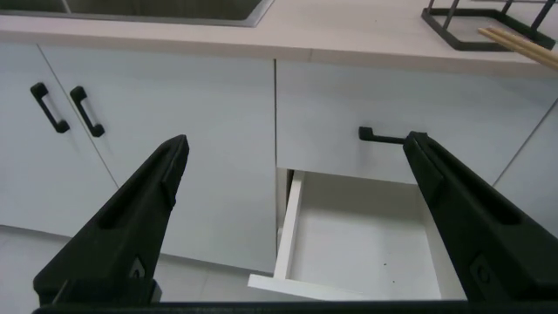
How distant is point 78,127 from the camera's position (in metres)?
0.548

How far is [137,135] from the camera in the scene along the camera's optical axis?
532 mm

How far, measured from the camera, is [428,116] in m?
0.408

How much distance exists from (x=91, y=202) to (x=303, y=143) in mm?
576

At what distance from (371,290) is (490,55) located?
0.425 m

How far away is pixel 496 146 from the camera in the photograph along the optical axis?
424 mm

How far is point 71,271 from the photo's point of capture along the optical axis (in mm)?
66

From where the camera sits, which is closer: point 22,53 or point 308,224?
point 22,53

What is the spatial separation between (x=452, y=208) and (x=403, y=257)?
21.53 inches

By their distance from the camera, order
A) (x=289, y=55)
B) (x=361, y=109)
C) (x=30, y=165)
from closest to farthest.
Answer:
(x=289, y=55)
(x=361, y=109)
(x=30, y=165)

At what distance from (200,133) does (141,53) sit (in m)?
0.151

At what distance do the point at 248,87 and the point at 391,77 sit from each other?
0.200 metres

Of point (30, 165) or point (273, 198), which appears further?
point (30, 165)

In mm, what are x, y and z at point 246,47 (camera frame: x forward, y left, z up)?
(370, 40, 149)

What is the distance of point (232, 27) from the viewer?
0.420 metres

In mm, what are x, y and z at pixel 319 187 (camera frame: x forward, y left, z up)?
(701, -104, -62)

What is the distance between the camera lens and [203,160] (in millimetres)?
543

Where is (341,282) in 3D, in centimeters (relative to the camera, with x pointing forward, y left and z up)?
(54.5, -12.2, -22.8)

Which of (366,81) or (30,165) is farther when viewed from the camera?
(30,165)

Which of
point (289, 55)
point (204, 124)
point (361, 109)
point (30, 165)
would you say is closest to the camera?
point (289, 55)

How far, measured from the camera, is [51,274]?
66 mm

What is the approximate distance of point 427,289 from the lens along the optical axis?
0.537 metres

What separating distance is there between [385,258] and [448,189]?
21.14 inches
